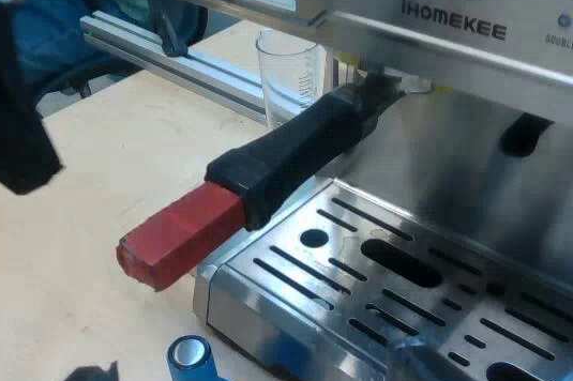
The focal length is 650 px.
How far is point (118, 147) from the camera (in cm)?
63.9
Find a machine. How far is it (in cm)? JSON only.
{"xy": [456, 31], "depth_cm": 21.9}
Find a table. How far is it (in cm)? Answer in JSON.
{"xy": [27, 305], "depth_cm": 49.1}
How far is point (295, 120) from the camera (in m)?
0.315
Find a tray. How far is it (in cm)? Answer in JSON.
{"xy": [402, 273], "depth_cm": 40.6}
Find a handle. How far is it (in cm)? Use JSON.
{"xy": [299, 151], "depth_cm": 30.1}
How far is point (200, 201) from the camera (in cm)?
27.9
